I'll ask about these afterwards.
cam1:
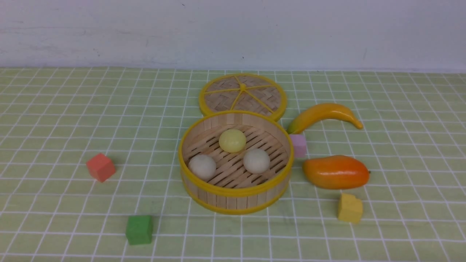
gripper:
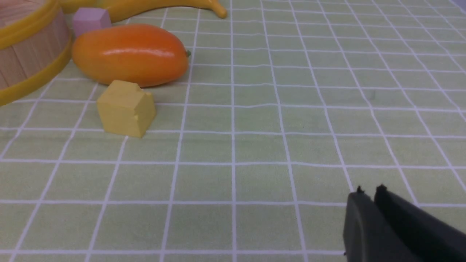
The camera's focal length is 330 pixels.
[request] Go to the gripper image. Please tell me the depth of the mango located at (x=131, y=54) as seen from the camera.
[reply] 32.7 cm.
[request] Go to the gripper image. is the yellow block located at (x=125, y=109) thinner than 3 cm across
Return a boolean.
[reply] False
